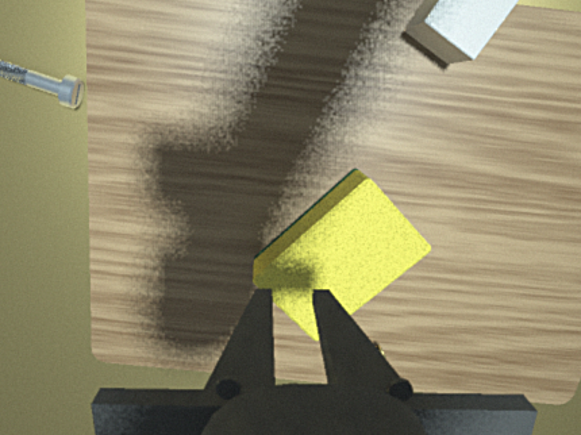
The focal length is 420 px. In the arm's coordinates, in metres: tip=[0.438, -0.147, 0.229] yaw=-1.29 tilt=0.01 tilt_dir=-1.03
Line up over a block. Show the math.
Block: pixel (461, 14)
Spot straight below the gripper: (277, 198)
Gap right in the picture ~ 0.095 m
Gap up in the picture ~ 0.111 m
Picture right, in the arm's axes = (cos(yaw), sin(yaw)) = (cos(-1.29), sin(-1.29)) = (0.277, -0.961)
Picture up, in the arm's axes = (-sin(yaw), cos(yaw)) = (0.961, 0.277)
Move = gap right * picture right + gap up * picture up = 0.095 * (0.277, -0.961) + 0.111 * (0.961, 0.277) = (0.133, -0.061) m
Target = tip + move = (0.438, -0.147) + (0.133, -0.061) = (0.571, -0.208) m
Distance to move = sqrt(0.133**2 + (-0.061)**2) = 0.146 m
Lined up already (within 0.02 m)? 0.146 >= 0.02, so no
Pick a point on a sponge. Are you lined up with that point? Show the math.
Sponge: pixel (339, 250)
Spot straight below the gripper: (277, 198)
Gap right in the picture ~ 0.037 m
Gap up in the picture ~ -0.023 m
Picture right, in the arm's axes = (cos(yaw), sin(yaw)) = (cos(-1.29), sin(-1.29)) = (0.277, -0.961)
Picture up, in the arm's axes = (-sin(yaw), cos(yaw)) = (0.961, 0.277)
Move = gap right * picture right + gap up * picture up = 0.037 * (0.277, -0.961) + (-0.023) * (0.961, 0.277) = (-0.012, -0.042) m
Target = tip + move = (0.438, -0.147) + (-0.012, -0.042) = (0.426, -0.189) m
Distance to move = sqrt((-0.012)**2 + (-0.042)**2) = 0.044 m
Lined up (within 0.02 m)? 0.044 >= 0.02, so no
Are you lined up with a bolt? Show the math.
Bolt: pixel (64, 88)
Spot straight below the gripper: (277, 198)
Gap right in the picture ~ -0.131 m
Gap up in the picture ~ 0.071 m
Picture right, in the arm's axes = (cos(yaw), sin(yaw)) = (cos(-1.29), sin(-1.29)) = (0.277, -0.961)
Picture up, in the arm's axes = (-sin(yaw), cos(yaw)) = (0.961, 0.277)
Move = gap right * picture right + gap up * picture up = -0.131 * (0.277, -0.961) + 0.071 * (0.961, 0.277) = (0.032, 0.146) m
Target = tip + move = (0.438, -0.147) + (0.032, 0.146) = (0.470, -0.001) m
Distance to move = sqrt(0.032**2 + 0.146**2) = 0.149 m
Lined up (within 0.02 m)? 0.149 >= 0.02, so no
